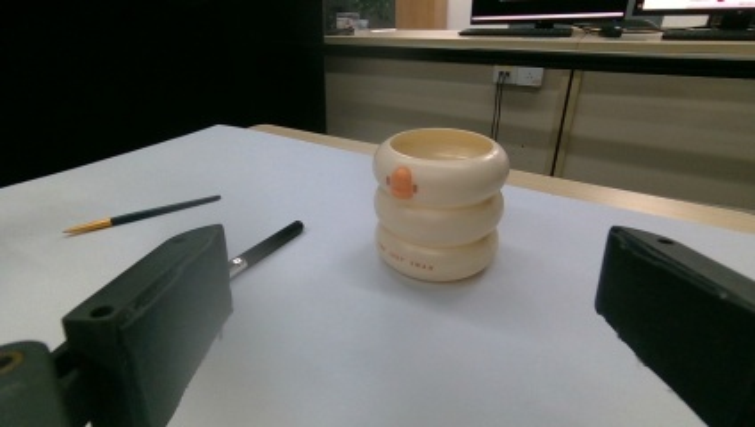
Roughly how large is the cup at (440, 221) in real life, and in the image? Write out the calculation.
Real size ≈ 12.6 cm
Edges: (440, 128), (440, 280)
Size in pixels = 280 − 128 = 152 px
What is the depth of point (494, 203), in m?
0.280
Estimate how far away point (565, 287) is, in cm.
29.2
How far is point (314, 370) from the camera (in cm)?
23.1
